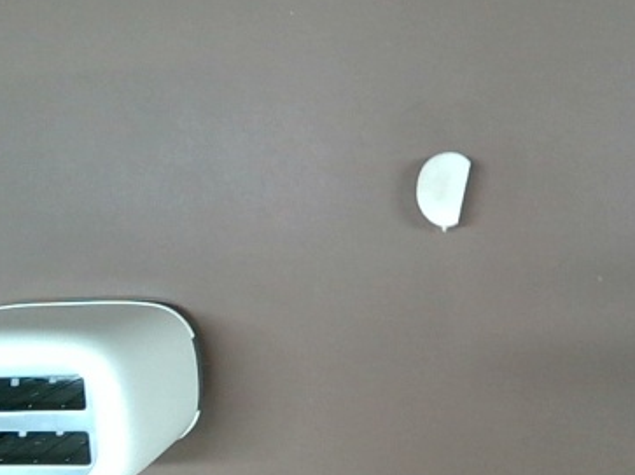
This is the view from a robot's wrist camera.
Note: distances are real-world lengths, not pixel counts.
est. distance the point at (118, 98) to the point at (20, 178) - 12.3 centimeters
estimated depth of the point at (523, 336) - 60.1 centimeters
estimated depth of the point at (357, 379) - 62.7 centimeters
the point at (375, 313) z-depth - 62.2 centimeters
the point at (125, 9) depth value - 64.4 centimeters
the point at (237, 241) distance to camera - 63.9 centimeters
